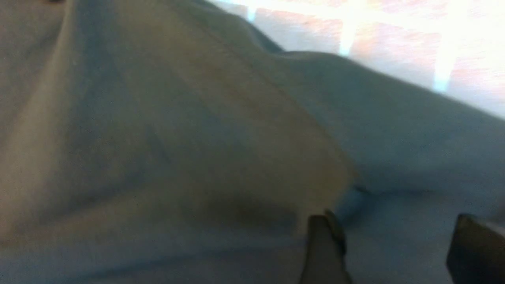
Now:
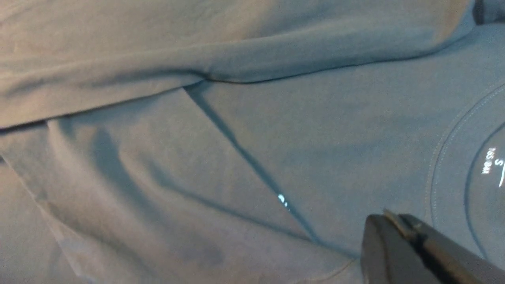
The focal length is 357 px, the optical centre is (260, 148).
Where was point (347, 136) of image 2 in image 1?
out of view
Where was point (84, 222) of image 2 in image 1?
out of view
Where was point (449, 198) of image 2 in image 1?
out of view
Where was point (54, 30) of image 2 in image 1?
out of view
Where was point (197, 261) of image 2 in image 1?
out of view
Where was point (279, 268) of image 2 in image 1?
out of view
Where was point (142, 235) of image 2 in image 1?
out of view
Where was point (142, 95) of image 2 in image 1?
out of view
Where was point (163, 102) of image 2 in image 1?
out of view
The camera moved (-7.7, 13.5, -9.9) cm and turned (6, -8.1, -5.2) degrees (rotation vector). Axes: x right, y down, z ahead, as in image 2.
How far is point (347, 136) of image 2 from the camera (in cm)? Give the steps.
Same point in image 1: out of view, so can't triangulate
Depth ≈ 27.2 cm
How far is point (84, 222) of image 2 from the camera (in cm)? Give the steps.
Same point in image 1: out of view, so can't triangulate
Depth ≈ 30.5 cm
